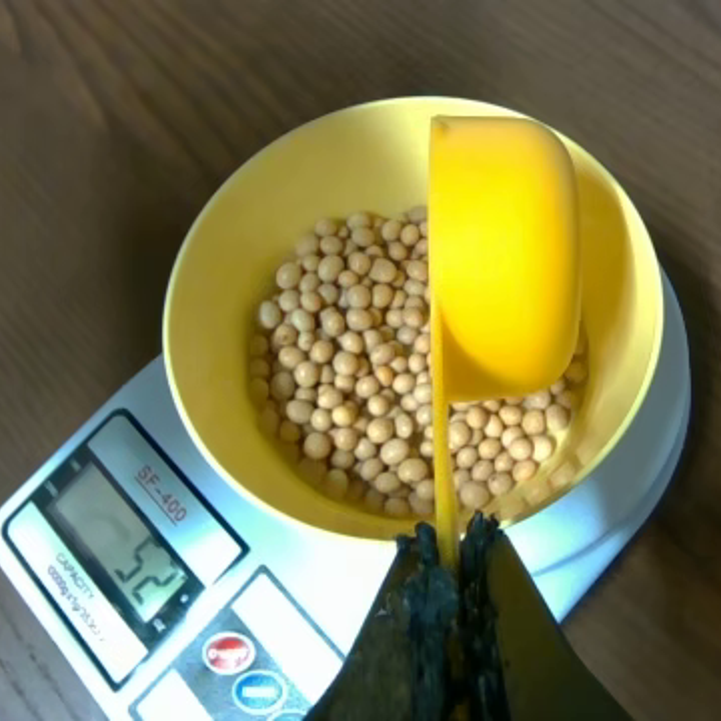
The display is roughly 0.7 in across.
The distance separating the scale near (199,599) and the display near (143,569) is roughly 0.8 in.
The range from the camera to the small pale yellow bowl is 7.3 in.
By my estimate, the display is 7.8 in from the camera.
